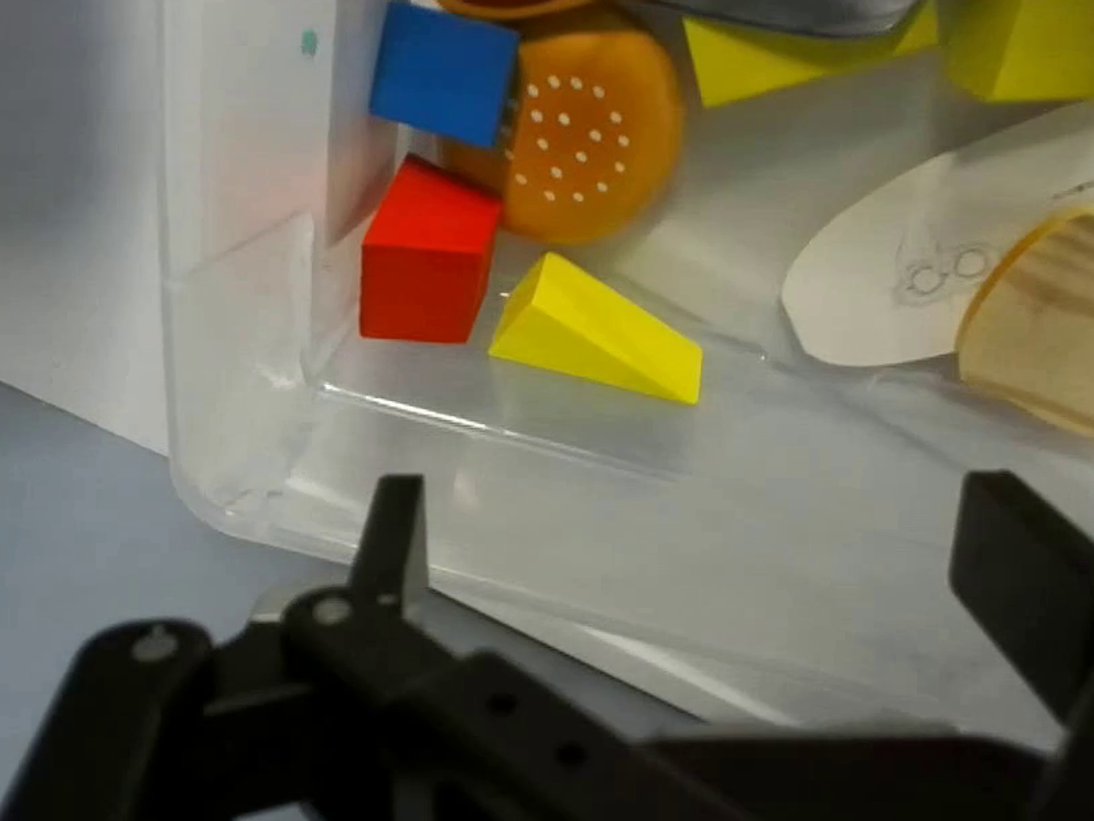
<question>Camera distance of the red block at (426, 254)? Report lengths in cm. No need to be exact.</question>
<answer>Its depth is about 27cm.</answer>
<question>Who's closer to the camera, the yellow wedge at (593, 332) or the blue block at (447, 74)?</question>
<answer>The blue block is nearer the lens.</answer>
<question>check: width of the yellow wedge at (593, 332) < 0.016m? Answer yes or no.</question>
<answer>No.</answer>
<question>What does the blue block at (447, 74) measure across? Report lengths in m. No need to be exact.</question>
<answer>The blue block at (447, 74): about 0.04m.</answer>
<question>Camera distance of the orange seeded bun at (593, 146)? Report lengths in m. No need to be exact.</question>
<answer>It's about 0.27m away.</answer>
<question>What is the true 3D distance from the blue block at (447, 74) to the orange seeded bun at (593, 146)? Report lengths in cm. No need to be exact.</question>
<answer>It's about 4cm.</answer>
